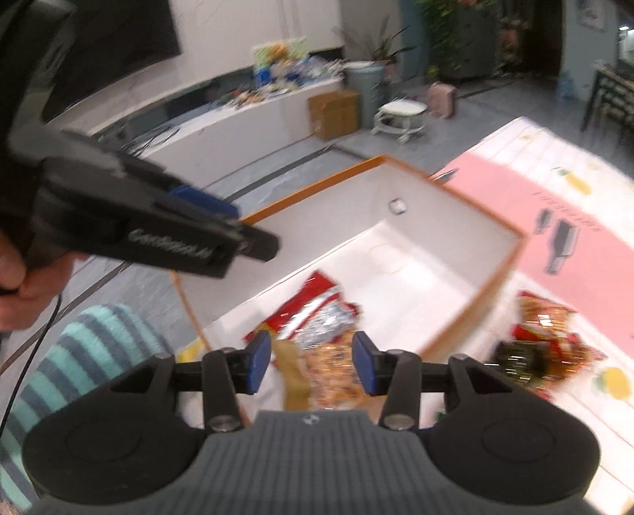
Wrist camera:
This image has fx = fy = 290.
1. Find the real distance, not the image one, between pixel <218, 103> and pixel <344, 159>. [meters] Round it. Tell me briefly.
Pixel <344, 159> lies at a distance from pixel <218, 103> of about 0.8 meters.
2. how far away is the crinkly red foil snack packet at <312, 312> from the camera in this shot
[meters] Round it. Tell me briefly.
The crinkly red foil snack packet at <312, 312> appears at a camera distance of 0.3 meters.
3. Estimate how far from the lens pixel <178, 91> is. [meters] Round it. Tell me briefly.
The distance from the camera to pixel <178, 91> is 1.2 meters.
